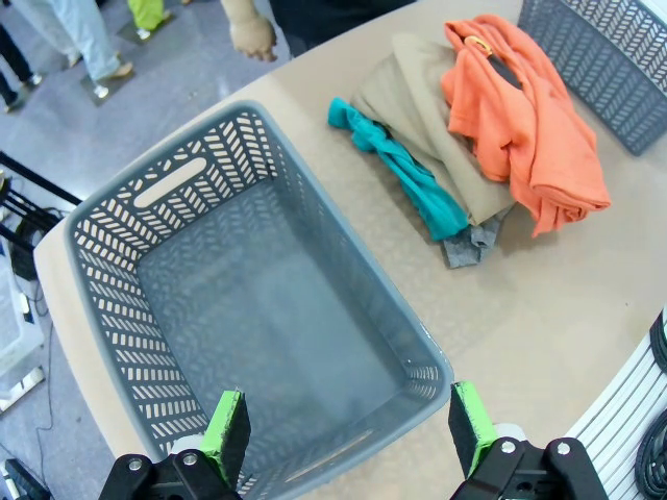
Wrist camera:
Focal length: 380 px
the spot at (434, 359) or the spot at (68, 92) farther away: spot at (68, 92)
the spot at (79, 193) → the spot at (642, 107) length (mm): 1962
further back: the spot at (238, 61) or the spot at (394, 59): spot at (238, 61)
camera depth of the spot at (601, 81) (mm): 391
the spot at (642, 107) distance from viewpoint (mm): 353
